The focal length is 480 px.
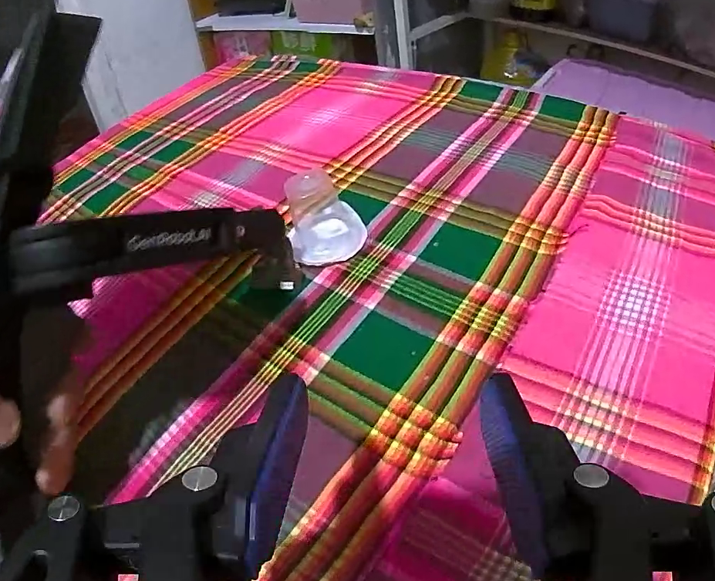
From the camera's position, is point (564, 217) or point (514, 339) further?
point (564, 217)

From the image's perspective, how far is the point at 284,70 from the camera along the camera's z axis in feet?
1.63

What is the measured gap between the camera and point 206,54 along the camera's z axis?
4.231 ft

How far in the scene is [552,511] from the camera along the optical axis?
0.07 meters

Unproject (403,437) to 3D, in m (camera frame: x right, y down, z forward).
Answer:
(0.017, 0.058, 0.181)

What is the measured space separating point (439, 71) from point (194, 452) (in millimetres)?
1090

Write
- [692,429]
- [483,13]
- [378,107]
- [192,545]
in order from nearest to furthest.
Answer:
[192,545]
[692,429]
[378,107]
[483,13]

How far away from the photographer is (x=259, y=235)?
223 millimetres

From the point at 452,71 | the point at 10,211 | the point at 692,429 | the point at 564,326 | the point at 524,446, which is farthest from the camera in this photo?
the point at 452,71

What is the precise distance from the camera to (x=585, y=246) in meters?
0.24

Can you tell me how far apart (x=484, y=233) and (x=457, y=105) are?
171 mm

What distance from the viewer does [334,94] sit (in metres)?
0.42

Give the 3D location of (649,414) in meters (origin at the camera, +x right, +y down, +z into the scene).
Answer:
(0.120, 0.053, 0.165)

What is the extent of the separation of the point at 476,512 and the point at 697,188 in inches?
10.37

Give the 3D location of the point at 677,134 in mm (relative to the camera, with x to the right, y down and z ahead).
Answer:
(258, -125, 306)

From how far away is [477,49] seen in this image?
113.5 cm

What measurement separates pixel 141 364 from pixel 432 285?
15.5 cm

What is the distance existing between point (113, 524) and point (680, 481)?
7.32 inches

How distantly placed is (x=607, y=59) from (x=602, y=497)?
1116 mm

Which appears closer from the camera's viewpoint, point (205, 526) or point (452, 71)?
point (205, 526)

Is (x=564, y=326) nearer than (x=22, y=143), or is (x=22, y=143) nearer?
(x=22, y=143)

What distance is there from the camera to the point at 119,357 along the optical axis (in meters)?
0.23

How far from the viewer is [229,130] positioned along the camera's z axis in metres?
0.40
